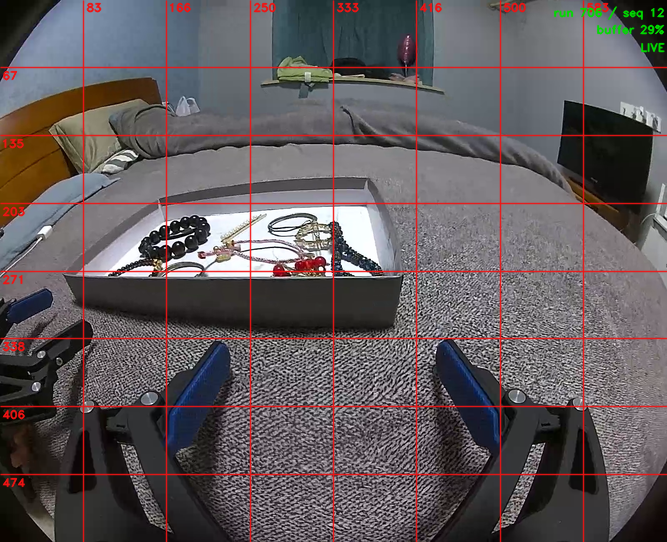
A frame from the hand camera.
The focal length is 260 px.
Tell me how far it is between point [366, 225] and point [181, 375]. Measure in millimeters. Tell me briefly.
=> ~214 millimetres
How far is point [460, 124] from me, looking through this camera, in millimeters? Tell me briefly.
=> Depth: 643 millimetres.
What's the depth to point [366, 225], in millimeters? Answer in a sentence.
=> It's about 252 millimetres away.
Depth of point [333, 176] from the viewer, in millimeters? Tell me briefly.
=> 413 millimetres from the camera.
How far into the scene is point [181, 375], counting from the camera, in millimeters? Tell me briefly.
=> Close to 79 millimetres.
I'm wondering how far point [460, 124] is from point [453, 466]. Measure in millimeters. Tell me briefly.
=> Roughly 871 millimetres in a straight line.
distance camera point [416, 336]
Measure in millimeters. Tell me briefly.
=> 134 millimetres.
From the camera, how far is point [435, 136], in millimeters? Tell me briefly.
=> About 642 millimetres from the camera.
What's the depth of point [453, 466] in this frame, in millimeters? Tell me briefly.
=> Depth: 84 millimetres.
